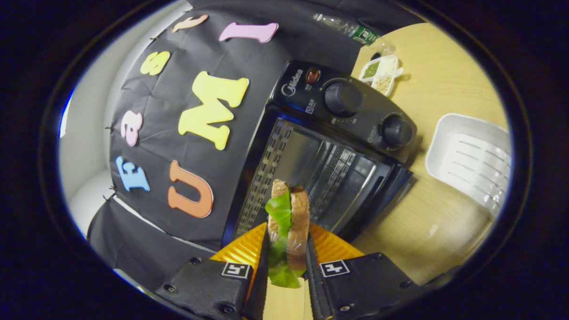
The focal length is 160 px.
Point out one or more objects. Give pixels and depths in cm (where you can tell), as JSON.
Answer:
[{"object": "divided dish", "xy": [380, 73], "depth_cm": 26.7}, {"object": "tray", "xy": [469, 158]}, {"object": "sandwich", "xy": [288, 225], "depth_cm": 10.0}]

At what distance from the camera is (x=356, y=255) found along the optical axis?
0.227ft

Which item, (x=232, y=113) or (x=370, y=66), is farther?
(x=232, y=113)

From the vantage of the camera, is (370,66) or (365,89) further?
(370,66)

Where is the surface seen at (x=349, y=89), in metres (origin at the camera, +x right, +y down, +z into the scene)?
(0.057, -0.069, 0.111)

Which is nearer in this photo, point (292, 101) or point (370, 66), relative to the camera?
point (292, 101)

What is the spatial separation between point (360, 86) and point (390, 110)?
47 millimetres

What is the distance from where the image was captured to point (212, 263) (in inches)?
2.25

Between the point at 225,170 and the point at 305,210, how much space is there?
25.38 inches

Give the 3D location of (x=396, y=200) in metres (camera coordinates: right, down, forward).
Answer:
(0.152, 0.060, 0.158)

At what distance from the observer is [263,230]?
0.378 feet

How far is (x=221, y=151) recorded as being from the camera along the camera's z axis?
2.153 ft

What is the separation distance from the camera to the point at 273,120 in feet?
0.43

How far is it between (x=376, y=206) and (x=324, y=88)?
170 mm

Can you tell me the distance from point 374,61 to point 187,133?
2.725ft

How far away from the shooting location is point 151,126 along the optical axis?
589 millimetres

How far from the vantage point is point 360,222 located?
18.0 cm

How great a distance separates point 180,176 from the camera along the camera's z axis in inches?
26.60
